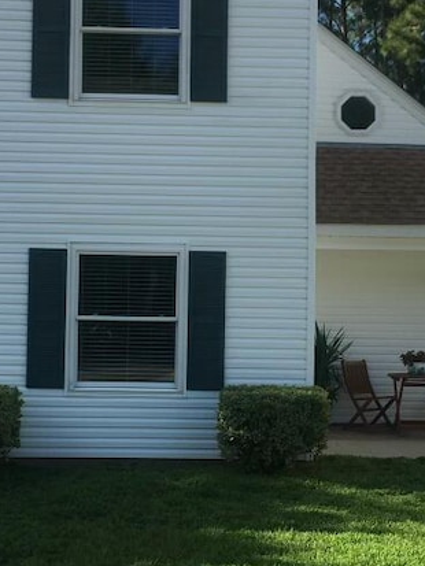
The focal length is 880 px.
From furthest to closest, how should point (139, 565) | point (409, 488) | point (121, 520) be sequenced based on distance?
point (409, 488) → point (121, 520) → point (139, 565)

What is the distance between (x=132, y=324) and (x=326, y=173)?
426cm

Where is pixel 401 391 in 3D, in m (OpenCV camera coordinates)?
(2.41, 1.38, 11.18)

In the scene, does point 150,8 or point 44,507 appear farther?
point 150,8

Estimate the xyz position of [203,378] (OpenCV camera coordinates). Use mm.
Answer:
(-90, 990, 9103)

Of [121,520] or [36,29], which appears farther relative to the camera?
[36,29]

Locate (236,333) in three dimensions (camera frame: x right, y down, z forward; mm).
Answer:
(252, 528, 9182)

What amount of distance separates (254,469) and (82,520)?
7.42ft

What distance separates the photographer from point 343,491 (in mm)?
7895

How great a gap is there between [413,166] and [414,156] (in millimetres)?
361

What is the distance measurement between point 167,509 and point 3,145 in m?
4.21

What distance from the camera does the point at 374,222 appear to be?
35.1 ft

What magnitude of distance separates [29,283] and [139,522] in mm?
3222

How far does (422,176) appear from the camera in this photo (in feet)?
39.4

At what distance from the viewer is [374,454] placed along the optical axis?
9802mm

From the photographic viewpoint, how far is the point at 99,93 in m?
9.17

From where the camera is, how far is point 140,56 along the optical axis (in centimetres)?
922

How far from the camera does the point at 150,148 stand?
9160 mm

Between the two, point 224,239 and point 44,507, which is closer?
point 44,507

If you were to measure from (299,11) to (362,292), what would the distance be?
414cm

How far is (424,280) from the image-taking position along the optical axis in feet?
38.9

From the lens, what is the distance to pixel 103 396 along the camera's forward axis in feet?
30.1

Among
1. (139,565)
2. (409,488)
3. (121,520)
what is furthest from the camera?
(409,488)
